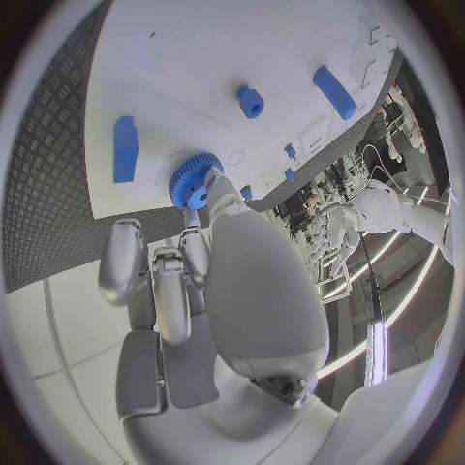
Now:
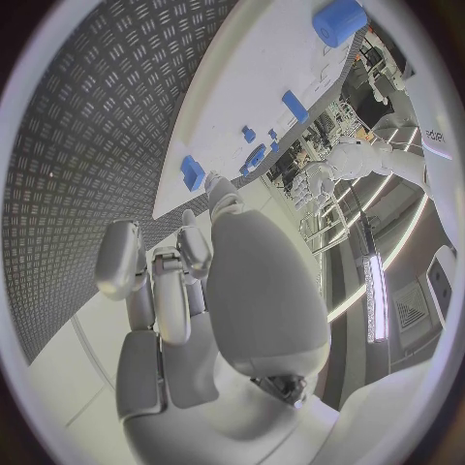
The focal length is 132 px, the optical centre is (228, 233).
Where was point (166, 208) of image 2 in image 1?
[115, 209]
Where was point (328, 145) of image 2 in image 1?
[344, 194]
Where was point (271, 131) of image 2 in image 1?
[289, 146]
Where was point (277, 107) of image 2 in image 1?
[304, 93]
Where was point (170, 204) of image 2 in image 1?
[121, 205]
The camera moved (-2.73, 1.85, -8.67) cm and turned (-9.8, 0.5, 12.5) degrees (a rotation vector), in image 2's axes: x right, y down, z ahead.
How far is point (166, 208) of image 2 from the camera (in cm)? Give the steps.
Match in image 1: (115, 209)
Lens distortion: too large to triangulate
Depth ≈ 19.1 cm
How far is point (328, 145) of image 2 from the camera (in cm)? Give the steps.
Match in image 1: (344, 194)
Lens distortion: too large to triangulate
Depth ≈ 65.1 cm
